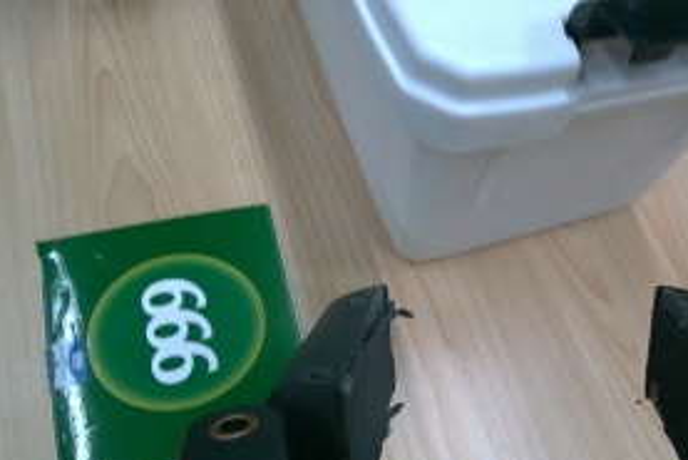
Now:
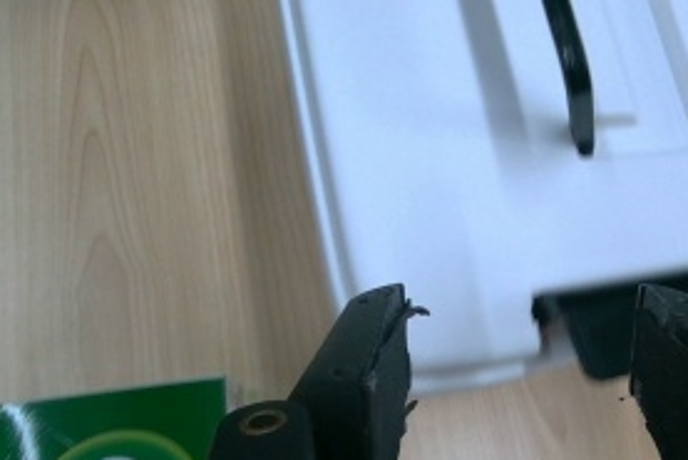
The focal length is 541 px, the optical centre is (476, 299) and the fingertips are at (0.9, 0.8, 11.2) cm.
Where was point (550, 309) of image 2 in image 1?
[581, 27]
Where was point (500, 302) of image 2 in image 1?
[533, 20]
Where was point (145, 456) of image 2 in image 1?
[199, 277]
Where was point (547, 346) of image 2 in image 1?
[584, 71]
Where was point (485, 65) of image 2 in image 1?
out of view
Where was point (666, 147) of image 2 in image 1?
out of view
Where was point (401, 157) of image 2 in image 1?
out of view
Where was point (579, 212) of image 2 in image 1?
out of view
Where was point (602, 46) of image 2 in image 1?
out of view
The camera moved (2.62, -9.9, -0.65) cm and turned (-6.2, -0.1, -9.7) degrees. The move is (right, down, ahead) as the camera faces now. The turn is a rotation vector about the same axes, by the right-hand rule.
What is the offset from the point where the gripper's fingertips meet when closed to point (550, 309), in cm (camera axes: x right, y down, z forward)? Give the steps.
In image 1: (581, 27)
Lens distortion: small
Corrected for the turn = (581, 27) rotated by (6.2, 0.1, 9.7) degrees = (641, -27)
Disparity in y = -27 - 309 = -336 px
Pixels from centre = -27 - 299 = -326 px
Depth = (focal length × move down - pixels from centre × move ahead) / disparity = (541 × (-9.9) - (-326) × (-0.65)) / (-336) = (-5355.9 - 211.9) / (-336) = -5567.8 / (-336) = 16.6 cm
Right of the camera = (x - centre x) × depth / focal length = (550 - 476) × 16.6 / 541 = 2.3 cm
Down from the camera = (y - centre y) × depth / focal length = (309 - 299) × 16.6 / 541 = 0.3 cm
From the fingertips = (right, down, depth) - fingertips = (2.3, 0.3, 16.6) - (0.9, 0.8, 11.2) = (1.4, -0.5, 5.4) cm
Between the fingers? no
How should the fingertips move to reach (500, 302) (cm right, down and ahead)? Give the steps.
In image 1: (533, 20)
Lens distortion: small
Corrected for the turn = (533, 20) rotated by (6.2, 0.1, 9.7) degrees = (592, -44)
Disparity in y = -44 - 302 = -346 px
Pixels from centre = -44 - 299 = -343 px
Depth = (focal length × move down - pixels from centre × move ahead) / disparity = (541 × (-9.9) - (-343) × (-0.65)) / (-346) = (-5355.9 - 222.95) / (-346) = -5578.85 / (-346) = 16.1 cm
Right of the camera = (x - centre x) × depth / focal length = (500 - 476) × 16.1 / 541 = 0.7 cm
Down from the camera = (y - centre y) × depth / focal length = (302 - 299) × 16.1 / 541 = 0.1 cm
From the fingertips = (right, down, depth) - fingertips = (0.7, 0.1, 16.1) - (0.9, 0.8, 11.2) = (-0.2, -0.7, 4.9) cm
Between the fingers? no
